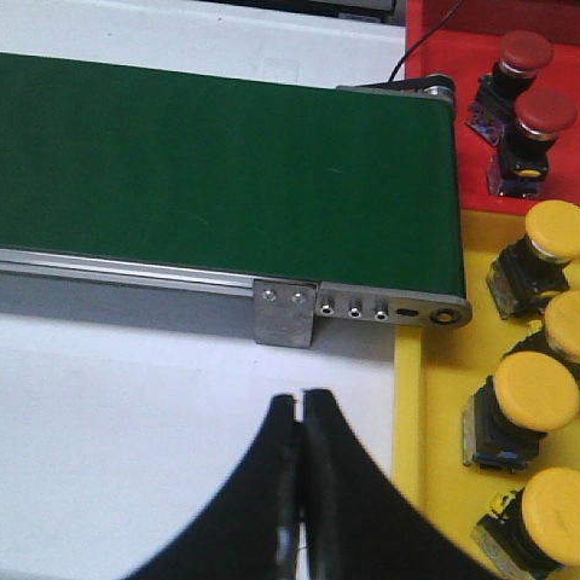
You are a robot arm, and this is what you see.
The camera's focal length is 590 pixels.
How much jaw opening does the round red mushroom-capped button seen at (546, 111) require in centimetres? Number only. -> 3.7
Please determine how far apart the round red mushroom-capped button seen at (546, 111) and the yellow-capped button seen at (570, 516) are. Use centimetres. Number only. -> 24.4
